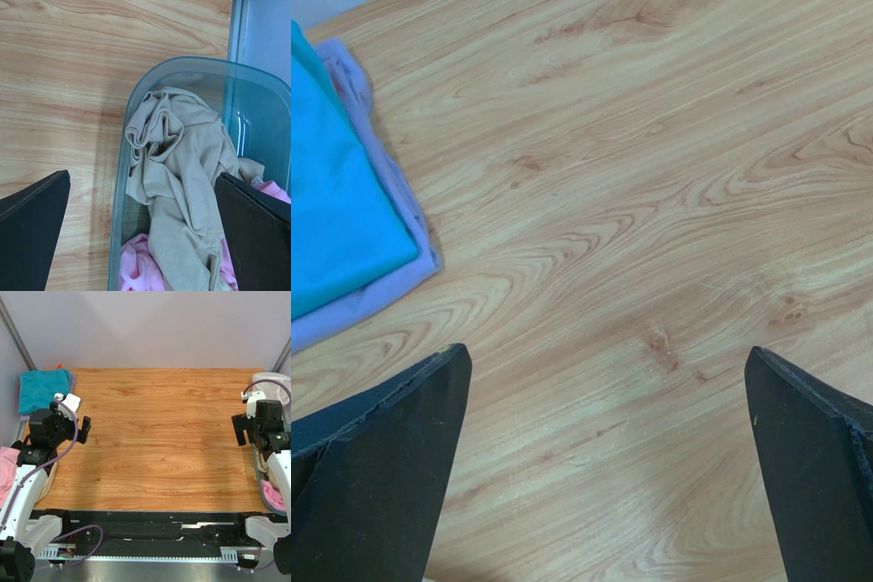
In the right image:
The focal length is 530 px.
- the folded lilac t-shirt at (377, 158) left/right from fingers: Left: 18.0 cm
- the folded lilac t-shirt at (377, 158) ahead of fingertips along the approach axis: 25.7 cm
